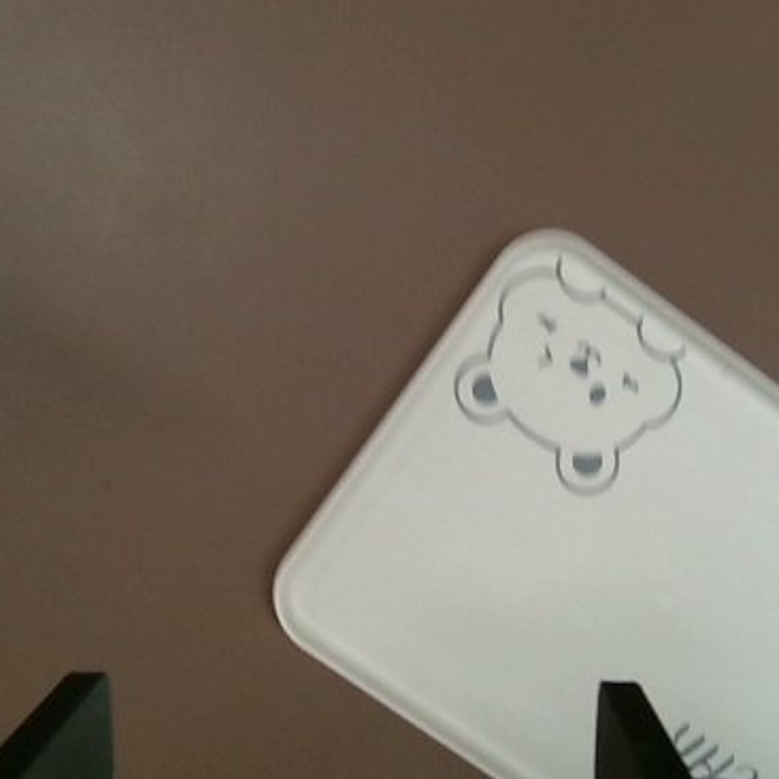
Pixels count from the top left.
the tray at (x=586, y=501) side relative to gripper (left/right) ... Right.
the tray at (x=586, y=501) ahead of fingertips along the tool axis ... 297 millimeters.
